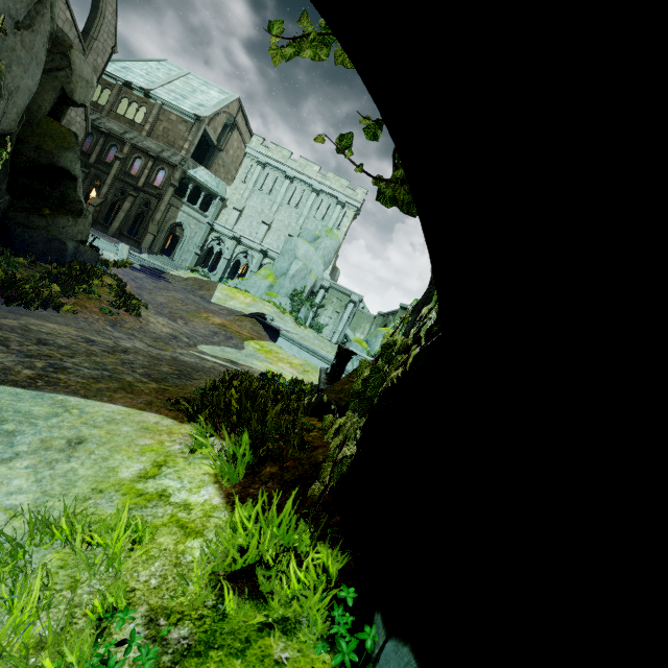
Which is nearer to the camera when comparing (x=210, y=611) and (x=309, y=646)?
(x=309, y=646)

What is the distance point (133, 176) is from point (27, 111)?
26.7 m

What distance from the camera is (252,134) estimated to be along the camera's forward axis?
4488cm

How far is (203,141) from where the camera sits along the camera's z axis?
49125mm

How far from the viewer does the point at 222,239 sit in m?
36.5

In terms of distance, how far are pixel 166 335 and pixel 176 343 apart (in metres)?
0.67

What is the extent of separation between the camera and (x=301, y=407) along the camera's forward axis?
5422mm

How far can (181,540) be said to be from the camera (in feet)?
8.31

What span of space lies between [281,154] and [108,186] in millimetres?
17428

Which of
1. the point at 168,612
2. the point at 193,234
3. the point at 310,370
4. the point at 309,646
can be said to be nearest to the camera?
the point at 309,646

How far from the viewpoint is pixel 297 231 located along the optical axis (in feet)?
120

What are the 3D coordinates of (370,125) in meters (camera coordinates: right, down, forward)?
(0.33, -1.92, 3.08)

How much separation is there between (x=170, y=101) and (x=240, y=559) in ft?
141

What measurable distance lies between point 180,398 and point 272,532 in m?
3.47

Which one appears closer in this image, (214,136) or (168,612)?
(168,612)

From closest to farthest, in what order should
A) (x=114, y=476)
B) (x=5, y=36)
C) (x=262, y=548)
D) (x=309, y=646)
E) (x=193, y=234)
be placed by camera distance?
(x=309, y=646) < (x=262, y=548) < (x=114, y=476) < (x=5, y=36) < (x=193, y=234)

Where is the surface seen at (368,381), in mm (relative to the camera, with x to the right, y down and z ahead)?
(334, 454, 3191)

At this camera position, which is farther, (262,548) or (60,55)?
(60,55)

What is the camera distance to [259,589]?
7.30 ft

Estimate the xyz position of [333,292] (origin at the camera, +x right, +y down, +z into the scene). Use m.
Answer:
(-0.06, -4.52, 36.62)

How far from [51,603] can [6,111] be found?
11740 mm

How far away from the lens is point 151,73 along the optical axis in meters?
35.5

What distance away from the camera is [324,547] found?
2.48 m
